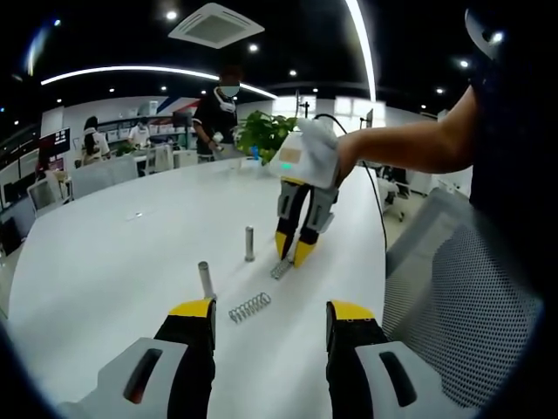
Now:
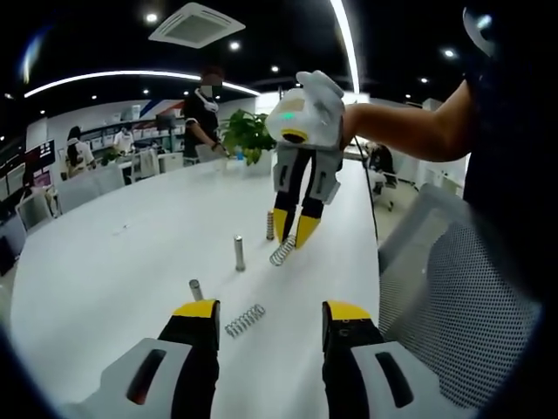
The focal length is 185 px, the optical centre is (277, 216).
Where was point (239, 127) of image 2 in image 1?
[256, 127]
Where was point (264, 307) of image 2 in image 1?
[270, 296]
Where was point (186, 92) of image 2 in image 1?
[203, 92]
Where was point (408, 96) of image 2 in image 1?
[423, 106]
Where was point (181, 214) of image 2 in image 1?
[194, 206]
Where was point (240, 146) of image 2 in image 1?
[255, 146]
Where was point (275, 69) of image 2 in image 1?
[293, 73]
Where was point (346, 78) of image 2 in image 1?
[363, 86]
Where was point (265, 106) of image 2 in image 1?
[282, 109]
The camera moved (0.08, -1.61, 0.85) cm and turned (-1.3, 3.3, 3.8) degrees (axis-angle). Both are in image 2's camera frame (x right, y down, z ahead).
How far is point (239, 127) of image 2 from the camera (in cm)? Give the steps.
Same point in image 1: (256, 127)
Lens distortion: too large to triangulate
Estimated depth: about 74.0 cm
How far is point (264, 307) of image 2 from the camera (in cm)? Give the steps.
Same point in image 1: (270, 296)
Lens distortion: too large to triangulate
Estimated depth: about 21.2 cm
